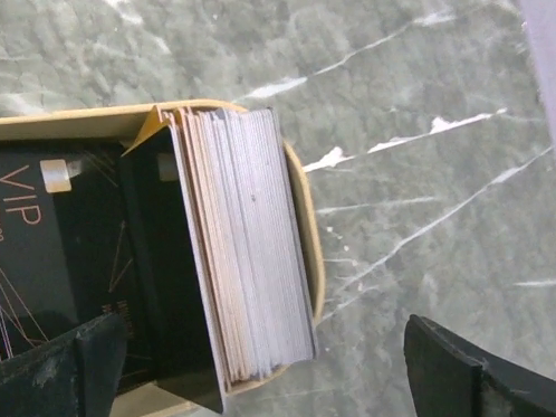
> The black VIP card at x=45, y=198 on the left side of the tool? Format: JSON
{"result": true}
> In the approach direction, what's the distance between the fingertips and the black VIP card at x=45, y=198? Measure in m. Format: JSON
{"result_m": 0.041}
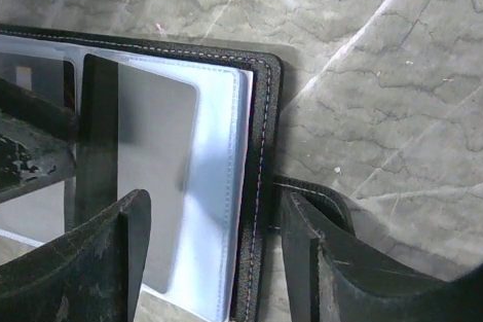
> The card holder at x=164, y=58 on the left side of the tool? Format: JSON
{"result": true}
> In the approach direction, what's the distance between the fingertips and the card holder at x=164, y=58? Measure in m. Format: JSON
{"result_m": 0.042}
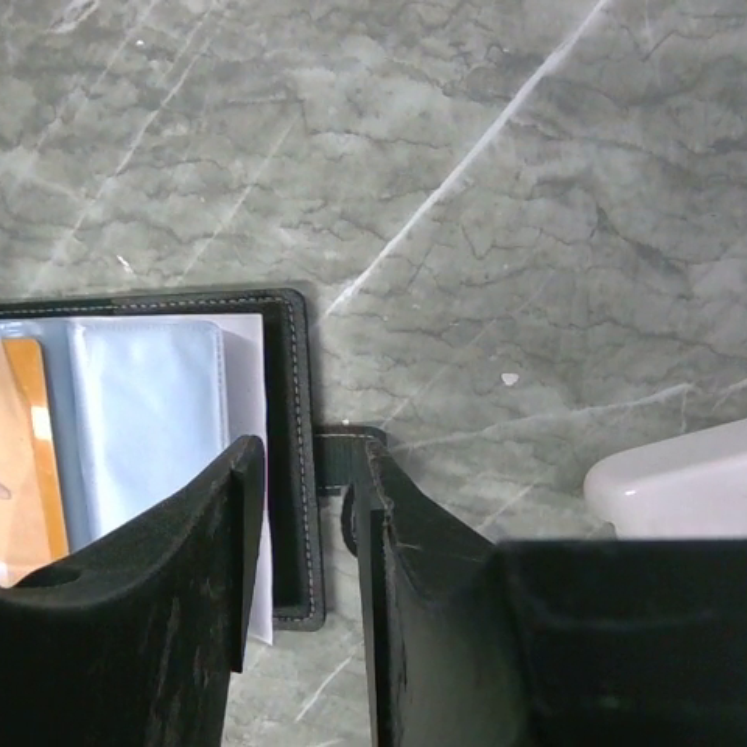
> The wallet at x=35, y=431 on the left side of the tool? Format: JSON
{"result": true}
> In the approach direction, what's the distance between the fingertips and the wallet at x=35, y=431? Measure in m. Format: JSON
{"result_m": 0.035}
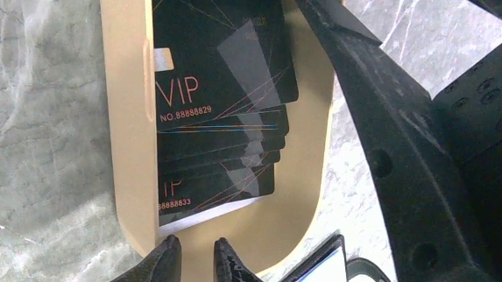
> The beige oblong tray at x=265, y=229 on the left side of the tool? Format: JSON
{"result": false}
> In the approach direction, what's the distance between the fingertips and the beige oblong tray at x=265, y=229? Measure in m. Format: JSON
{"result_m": 0.038}
